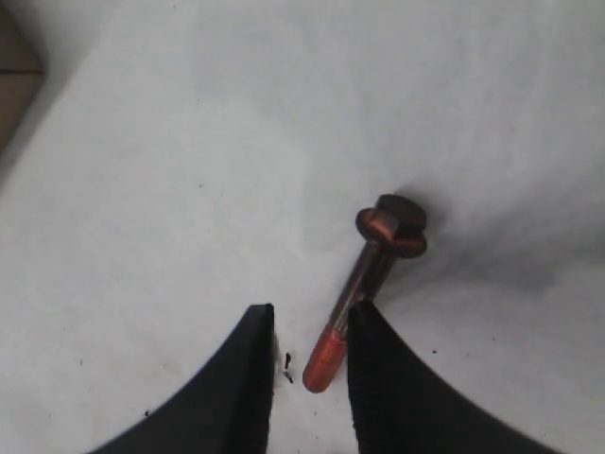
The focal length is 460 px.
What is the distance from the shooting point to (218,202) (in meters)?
0.17

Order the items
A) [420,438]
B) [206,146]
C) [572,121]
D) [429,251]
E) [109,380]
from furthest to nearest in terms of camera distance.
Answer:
[109,380], [206,146], [429,251], [572,121], [420,438]

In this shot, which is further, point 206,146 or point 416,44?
point 206,146

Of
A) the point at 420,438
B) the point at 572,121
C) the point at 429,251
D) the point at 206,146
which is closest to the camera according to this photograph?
the point at 420,438

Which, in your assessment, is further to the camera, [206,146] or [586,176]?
[206,146]

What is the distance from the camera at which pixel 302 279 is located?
159 millimetres

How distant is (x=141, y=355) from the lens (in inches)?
8.04

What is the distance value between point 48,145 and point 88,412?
0.433 ft

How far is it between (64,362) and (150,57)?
15.9 cm

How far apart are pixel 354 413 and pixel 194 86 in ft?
0.38

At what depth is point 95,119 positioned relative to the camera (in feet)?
0.61

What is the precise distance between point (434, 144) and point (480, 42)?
2.8cm

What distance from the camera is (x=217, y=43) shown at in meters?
0.15

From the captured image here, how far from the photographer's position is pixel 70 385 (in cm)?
23.3

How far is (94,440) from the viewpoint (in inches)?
9.19

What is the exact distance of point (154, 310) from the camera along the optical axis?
0.20 m

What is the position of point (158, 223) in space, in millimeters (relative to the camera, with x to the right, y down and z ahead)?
(-60, 7, 183)

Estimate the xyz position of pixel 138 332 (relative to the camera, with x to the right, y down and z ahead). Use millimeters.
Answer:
(-74, 55, 202)

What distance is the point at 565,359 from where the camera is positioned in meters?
0.13

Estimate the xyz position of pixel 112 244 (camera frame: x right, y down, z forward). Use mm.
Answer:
(-84, 17, 198)

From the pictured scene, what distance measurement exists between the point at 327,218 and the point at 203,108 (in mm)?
59

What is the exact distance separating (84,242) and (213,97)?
9.7 cm
